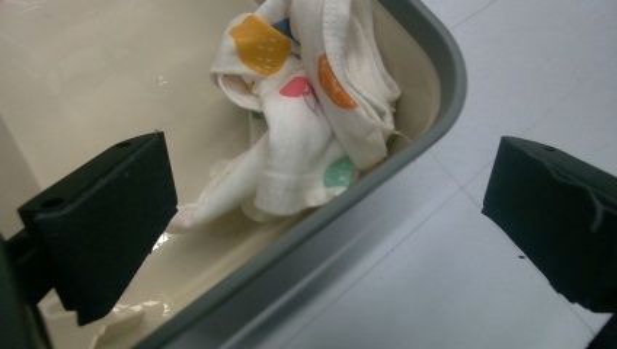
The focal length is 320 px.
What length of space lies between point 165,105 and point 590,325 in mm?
281

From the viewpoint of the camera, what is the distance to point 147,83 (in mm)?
199

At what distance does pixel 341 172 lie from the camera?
15.2cm

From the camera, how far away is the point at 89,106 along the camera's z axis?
190 mm

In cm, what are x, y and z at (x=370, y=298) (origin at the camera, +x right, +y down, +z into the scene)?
(3.4, 6.8, 17.4)

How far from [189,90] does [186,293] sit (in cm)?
12.1

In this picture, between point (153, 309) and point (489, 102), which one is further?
point (489, 102)

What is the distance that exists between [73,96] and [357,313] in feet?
0.692

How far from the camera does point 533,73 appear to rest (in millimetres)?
232

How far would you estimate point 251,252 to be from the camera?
0.566ft

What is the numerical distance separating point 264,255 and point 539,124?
0.224m

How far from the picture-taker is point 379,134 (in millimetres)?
136

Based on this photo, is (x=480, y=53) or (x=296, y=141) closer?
(x=296, y=141)

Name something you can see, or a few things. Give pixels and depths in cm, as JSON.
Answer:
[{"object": "crumpled spotted cloth", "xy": [306, 124], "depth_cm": 13.5}]

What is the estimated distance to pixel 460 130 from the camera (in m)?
0.212

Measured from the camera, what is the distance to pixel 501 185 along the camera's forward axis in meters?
0.081

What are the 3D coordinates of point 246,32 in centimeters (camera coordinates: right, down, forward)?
(-2.9, -6.7, 14.9)
